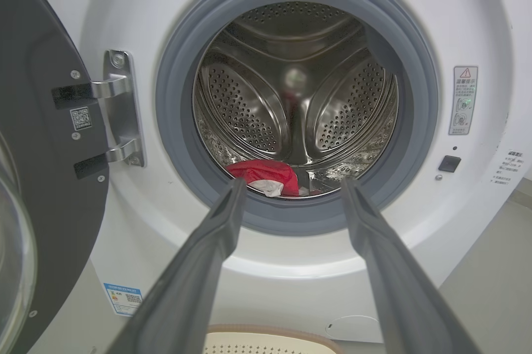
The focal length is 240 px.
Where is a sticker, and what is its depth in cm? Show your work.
Pixel: (465, 73)
Endpoints: (460, 134), (466, 66)
Apparent size = √((466 - 460)² + (134 - 66)²) = 68 px
Physical size ≈ 8.2 cm
Distance = focal length × physical size / apparent size = 240 × 8.2 / 68 = 28.9 cm
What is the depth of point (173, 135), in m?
0.31
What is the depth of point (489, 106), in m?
0.28
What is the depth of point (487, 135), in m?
0.29
